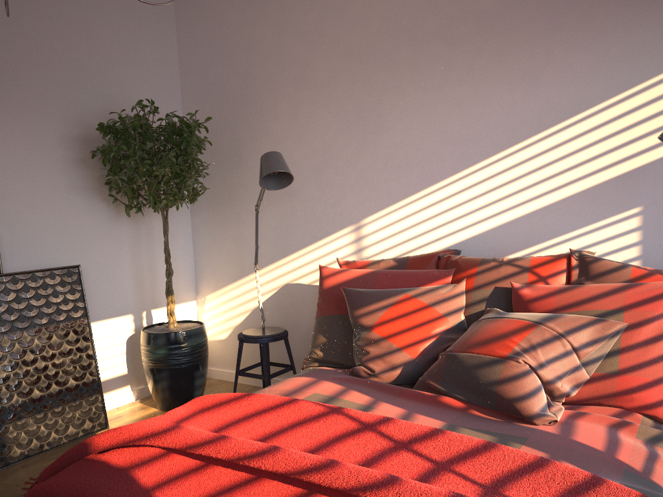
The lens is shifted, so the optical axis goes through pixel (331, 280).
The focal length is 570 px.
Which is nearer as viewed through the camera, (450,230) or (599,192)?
(599,192)

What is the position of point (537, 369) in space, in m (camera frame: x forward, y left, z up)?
(2.05, -0.74, -0.32)

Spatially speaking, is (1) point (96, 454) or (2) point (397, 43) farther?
(2) point (397, 43)

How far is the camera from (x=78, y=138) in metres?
3.64

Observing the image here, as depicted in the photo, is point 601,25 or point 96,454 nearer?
point 96,454

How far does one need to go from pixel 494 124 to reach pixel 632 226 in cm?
87

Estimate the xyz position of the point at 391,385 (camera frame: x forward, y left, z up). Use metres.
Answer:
(2.38, -0.25, -0.44)

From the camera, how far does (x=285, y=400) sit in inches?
77.9

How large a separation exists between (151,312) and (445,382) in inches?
102

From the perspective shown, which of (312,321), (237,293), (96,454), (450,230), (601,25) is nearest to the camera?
(96,454)

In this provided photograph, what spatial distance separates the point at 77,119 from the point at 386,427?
2.98 m

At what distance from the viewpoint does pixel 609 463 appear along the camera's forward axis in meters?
1.70

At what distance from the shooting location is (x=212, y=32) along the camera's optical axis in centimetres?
406

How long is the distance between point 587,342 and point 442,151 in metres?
1.48

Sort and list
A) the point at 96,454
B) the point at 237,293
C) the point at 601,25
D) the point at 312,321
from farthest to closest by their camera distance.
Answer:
the point at 237,293 > the point at 312,321 > the point at 601,25 > the point at 96,454

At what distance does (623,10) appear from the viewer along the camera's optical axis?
2659mm

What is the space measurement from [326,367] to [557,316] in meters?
1.09

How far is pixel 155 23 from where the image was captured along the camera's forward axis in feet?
13.4

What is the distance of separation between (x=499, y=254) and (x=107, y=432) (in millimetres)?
2164

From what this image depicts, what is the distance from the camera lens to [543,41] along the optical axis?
9.41ft

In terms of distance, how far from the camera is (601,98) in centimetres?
276

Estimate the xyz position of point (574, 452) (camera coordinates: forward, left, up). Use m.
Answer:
(1.74, -0.74, -0.52)

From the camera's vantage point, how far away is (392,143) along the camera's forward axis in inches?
134
